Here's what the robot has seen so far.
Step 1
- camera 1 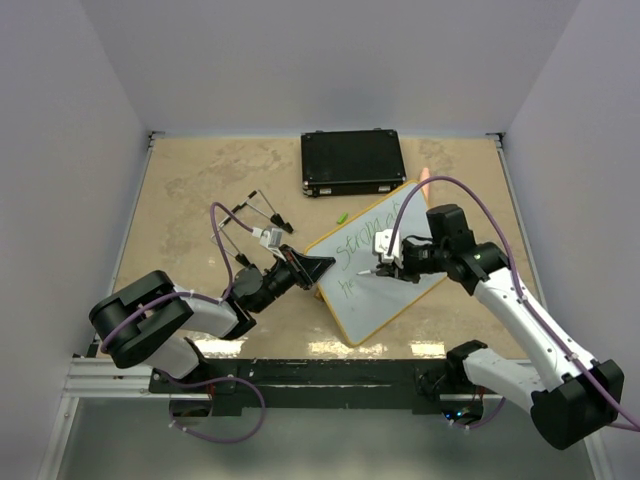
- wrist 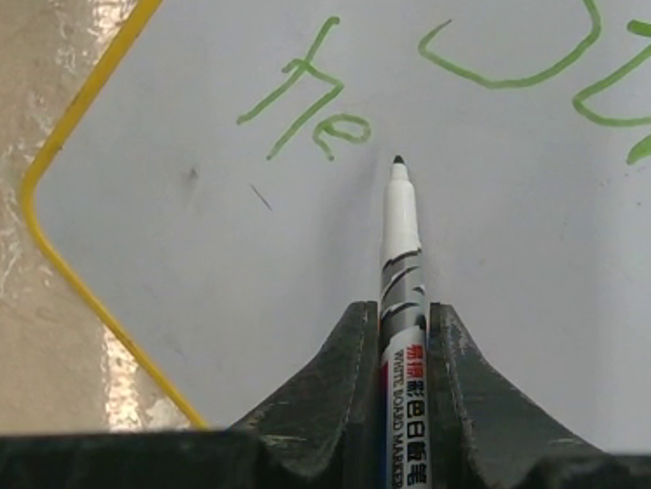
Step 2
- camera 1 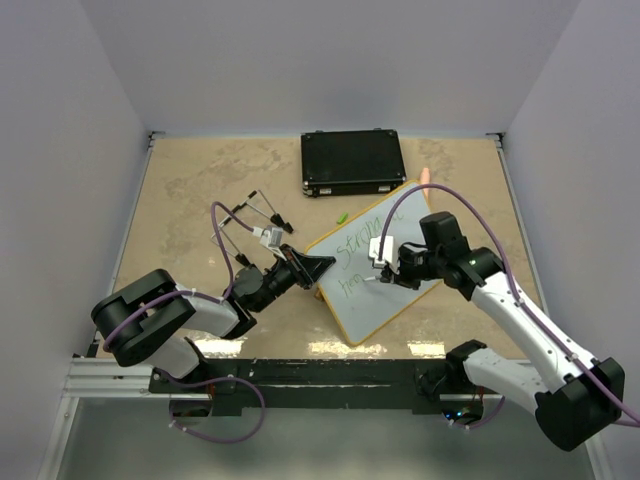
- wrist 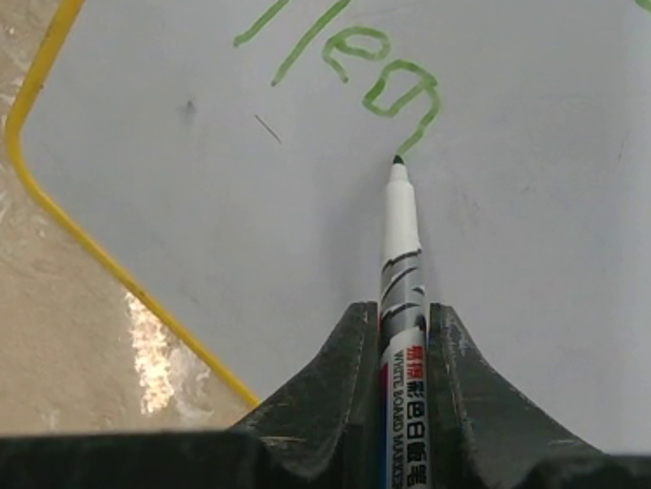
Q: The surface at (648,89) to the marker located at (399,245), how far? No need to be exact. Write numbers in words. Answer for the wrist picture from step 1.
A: seventy-one millimetres
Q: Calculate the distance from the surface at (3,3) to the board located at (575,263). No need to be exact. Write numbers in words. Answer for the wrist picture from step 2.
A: two hundred thirty-three millimetres
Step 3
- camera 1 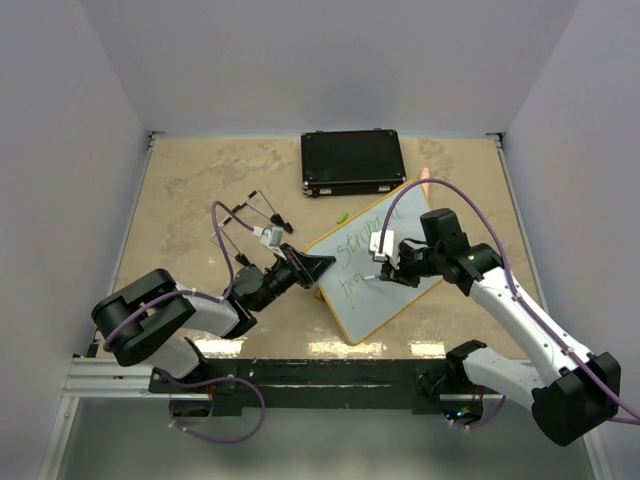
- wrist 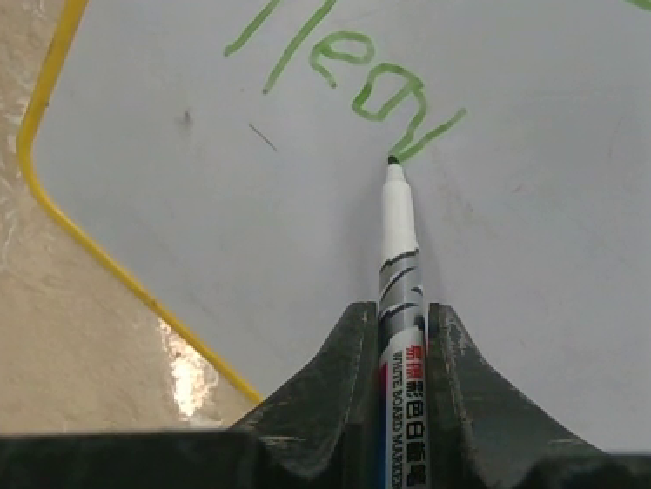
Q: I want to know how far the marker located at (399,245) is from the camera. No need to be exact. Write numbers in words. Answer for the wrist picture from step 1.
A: one hundred fifty-four millimetres
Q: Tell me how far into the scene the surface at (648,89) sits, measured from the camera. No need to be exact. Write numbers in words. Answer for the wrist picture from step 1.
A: one hundred fifty-four millimetres
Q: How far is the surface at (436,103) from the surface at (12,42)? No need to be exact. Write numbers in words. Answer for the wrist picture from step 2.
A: one hundred eighty-five millimetres
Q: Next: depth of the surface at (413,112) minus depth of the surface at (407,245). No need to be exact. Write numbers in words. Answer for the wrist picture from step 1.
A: thirty-five millimetres
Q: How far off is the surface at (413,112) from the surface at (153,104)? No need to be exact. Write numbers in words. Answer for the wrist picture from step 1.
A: ninety-three millimetres
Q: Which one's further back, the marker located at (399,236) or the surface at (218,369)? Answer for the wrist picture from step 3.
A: the surface at (218,369)
